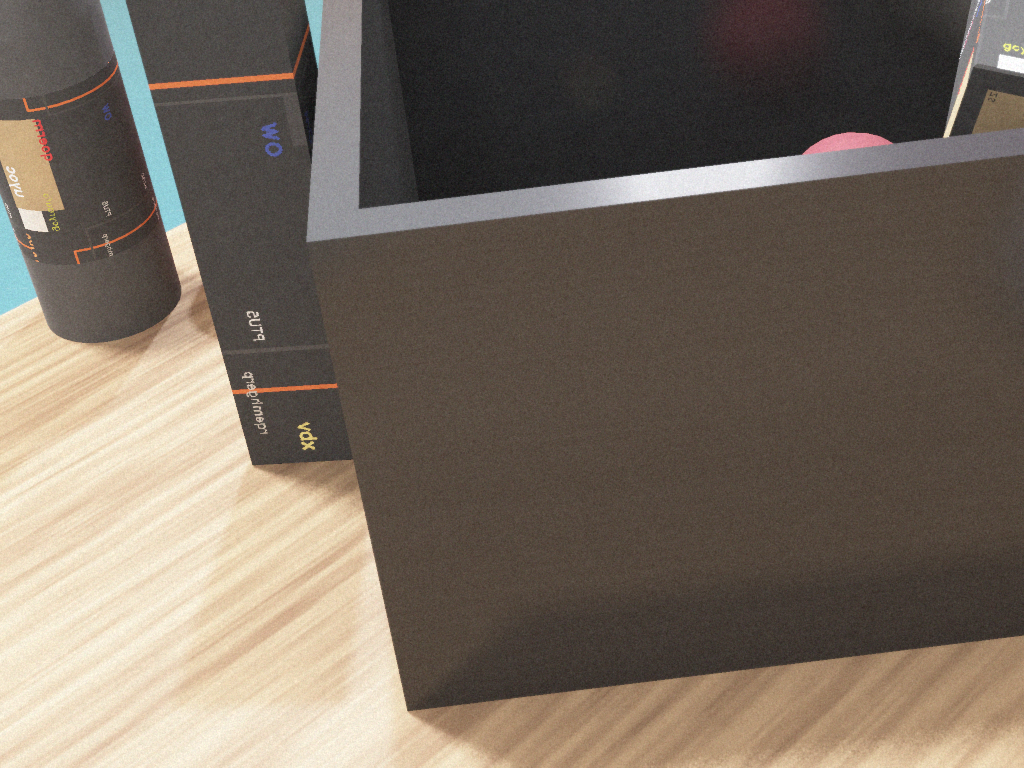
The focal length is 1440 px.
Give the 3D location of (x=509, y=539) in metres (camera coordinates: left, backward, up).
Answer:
(0.001, -0.402, -0.043)

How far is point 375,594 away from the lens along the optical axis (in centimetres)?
48.4

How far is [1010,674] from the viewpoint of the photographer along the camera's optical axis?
43.2cm

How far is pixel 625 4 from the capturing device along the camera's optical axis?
613 millimetres

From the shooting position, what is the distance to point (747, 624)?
0.43 metres

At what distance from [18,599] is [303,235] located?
0.16 m

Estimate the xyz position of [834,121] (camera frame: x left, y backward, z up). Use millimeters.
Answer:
(-146, -655, 119)

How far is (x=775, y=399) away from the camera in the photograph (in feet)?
1.24

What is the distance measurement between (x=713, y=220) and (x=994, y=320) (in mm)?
82

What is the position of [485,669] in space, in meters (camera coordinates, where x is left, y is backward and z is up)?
(0.008, -0.434, -0.086)

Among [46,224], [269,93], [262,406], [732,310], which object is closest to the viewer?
[732,310]

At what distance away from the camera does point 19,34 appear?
53.3cm

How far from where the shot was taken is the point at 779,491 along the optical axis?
15.69 inches

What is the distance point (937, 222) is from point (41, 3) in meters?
0.35

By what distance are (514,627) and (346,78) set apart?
165 millimetres

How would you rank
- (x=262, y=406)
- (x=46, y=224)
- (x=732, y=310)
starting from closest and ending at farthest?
(x=732, y=310) < (x=262, y=406) < (x=46, y=224)

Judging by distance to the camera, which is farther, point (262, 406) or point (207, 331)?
point (207, 331)

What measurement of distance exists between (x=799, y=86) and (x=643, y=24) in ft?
0.26

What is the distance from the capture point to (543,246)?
34.4 cm

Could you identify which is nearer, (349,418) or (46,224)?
(349,418)

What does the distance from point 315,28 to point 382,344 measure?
2951 millimetres

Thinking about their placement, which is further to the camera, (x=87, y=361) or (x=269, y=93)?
(x=87, y=361)

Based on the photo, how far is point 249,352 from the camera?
0.51 m
